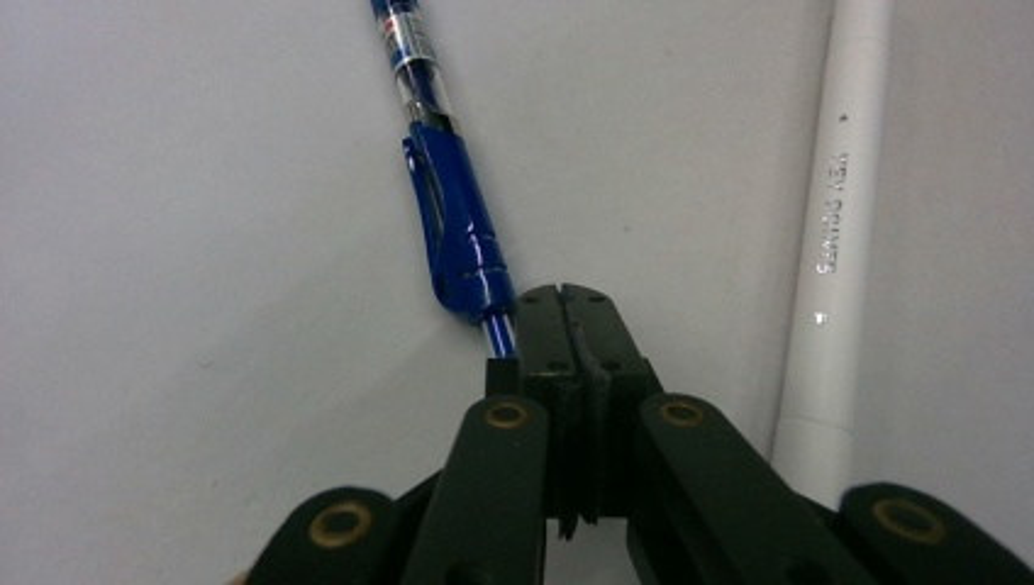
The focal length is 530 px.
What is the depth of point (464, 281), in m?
0.112
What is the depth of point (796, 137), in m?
0.131
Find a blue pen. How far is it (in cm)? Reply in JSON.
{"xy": [457, 232], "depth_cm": 11.7}
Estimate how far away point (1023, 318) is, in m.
0.113
